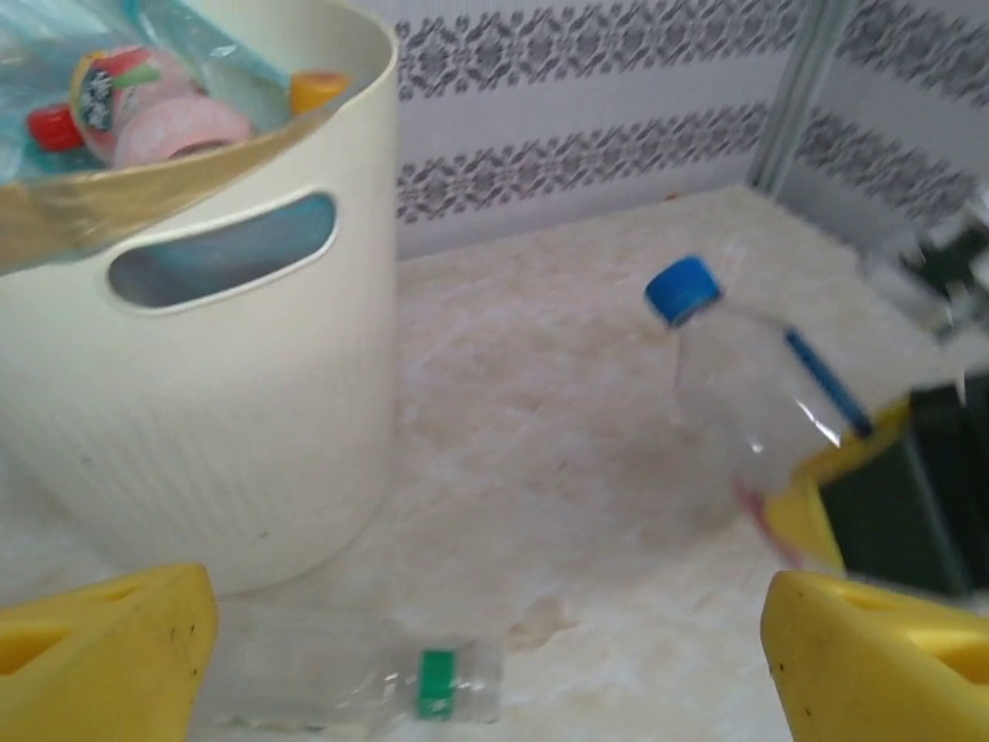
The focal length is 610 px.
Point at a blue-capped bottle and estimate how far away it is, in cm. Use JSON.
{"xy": [753, 382], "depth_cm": 25.6}
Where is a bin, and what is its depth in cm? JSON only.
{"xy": [210, 428], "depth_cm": 27.6}
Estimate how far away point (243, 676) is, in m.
0.360
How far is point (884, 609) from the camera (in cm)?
7.6
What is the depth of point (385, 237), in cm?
30.6
